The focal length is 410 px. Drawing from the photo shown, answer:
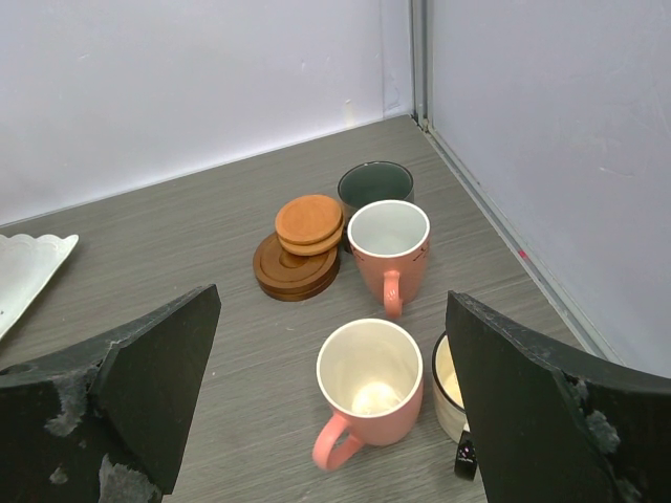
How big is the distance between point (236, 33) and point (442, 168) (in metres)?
0.38

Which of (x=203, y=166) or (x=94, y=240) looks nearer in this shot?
(x=94, y=240)

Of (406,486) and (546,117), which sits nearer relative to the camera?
(406,486)

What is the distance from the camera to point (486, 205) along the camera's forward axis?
1.911ft

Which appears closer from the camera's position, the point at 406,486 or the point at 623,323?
the point at 406,486

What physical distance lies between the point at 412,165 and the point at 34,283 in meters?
0.59

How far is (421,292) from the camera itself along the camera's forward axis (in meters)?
0.48

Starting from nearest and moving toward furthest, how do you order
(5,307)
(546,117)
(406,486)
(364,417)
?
1. (364,417)
2. (406,486)
3. (546,117)
4. (5,307)

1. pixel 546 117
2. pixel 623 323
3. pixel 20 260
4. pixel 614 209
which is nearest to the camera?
pixel 614 209

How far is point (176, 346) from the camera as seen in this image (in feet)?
0.37

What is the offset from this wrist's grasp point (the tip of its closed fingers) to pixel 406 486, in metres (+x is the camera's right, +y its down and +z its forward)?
(0.061, 0.182, 0.195)

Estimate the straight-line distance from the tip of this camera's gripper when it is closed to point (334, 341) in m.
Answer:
0.20

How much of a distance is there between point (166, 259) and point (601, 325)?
0.55m

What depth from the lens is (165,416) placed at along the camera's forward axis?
4.17 inches

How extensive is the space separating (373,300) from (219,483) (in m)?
0.24

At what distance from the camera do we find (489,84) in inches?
20.99

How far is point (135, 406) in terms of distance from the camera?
0.09 meters

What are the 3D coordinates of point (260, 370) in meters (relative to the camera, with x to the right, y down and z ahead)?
(-0.083, 0.129, 0.442)

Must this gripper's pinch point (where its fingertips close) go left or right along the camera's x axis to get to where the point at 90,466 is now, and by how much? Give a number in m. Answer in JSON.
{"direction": "left", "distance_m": 0.042}

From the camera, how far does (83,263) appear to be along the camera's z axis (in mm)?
612

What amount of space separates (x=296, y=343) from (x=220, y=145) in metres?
0.44

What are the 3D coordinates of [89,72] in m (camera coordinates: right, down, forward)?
(-0.374, -0.270, 0.614)

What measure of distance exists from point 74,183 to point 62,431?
797mm

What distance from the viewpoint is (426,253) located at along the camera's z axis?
1.358 ft

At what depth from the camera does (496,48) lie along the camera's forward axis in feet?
1.62

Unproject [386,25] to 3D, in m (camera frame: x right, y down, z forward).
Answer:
(0.081, -0.373, 0.674)

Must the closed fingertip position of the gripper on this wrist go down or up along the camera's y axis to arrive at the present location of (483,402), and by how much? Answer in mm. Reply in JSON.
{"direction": "down", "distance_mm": 23}
